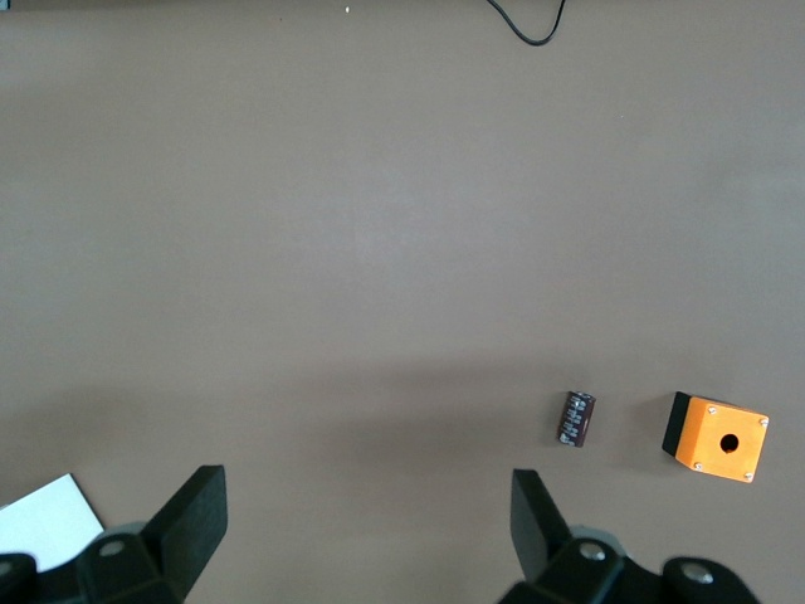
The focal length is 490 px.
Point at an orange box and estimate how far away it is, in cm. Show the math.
Location: (713, 437)
Opposite edges: (705, 473), (723, 403)
Apparent size = sqrt((723 - 705)**2 + (473 - 403)**2) = 72 px
True size ~ 8.0 cm
Distance from the camera = focal length * true size / apparent size = 490 * 8.0 / 72 = 54.4 cm
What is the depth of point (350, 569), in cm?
61.6
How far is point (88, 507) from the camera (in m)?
0.611
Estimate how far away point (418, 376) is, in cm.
60.1
